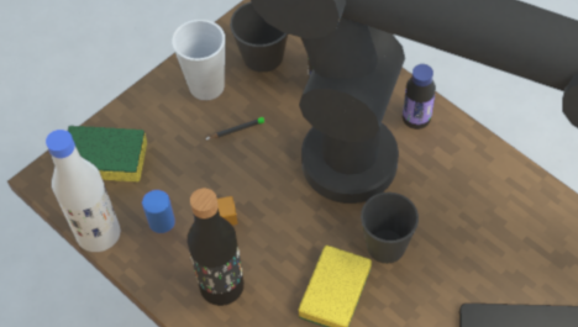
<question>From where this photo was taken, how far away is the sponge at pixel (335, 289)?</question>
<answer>Approximately 1.27 metres</answer>
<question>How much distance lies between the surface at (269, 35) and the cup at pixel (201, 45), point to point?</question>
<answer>Approximately 0.12 metres</answer>
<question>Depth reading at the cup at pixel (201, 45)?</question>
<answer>Approximately 1.45 metres</answer>
